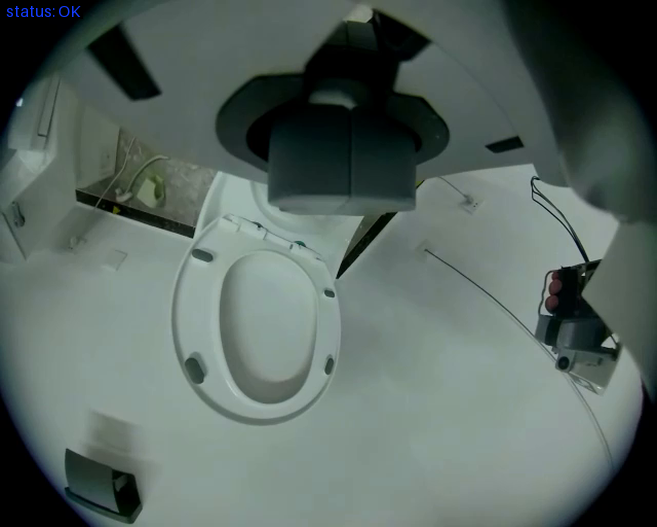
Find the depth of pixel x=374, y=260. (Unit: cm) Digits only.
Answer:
98.4
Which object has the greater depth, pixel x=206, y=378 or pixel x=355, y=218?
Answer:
pixel x=355, y=218
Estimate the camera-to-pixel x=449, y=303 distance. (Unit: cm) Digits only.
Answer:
58.5
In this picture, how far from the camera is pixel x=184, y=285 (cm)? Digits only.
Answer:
19.6
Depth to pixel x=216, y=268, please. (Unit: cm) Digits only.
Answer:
24.9
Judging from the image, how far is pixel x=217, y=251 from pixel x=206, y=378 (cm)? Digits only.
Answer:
22.2
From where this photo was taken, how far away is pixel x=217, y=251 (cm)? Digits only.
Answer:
26.6
